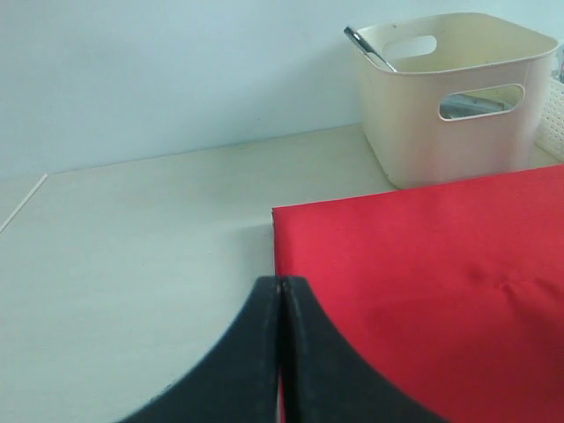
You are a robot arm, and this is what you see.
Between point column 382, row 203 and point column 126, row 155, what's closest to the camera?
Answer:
Point column 382, row 203
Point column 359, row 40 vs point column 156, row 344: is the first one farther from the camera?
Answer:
Yep
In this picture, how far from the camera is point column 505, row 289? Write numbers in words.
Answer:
Thirty-five centimetres
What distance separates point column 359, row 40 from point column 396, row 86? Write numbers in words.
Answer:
Thirteen centimetres
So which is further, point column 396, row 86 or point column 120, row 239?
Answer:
Point column 120, row 239
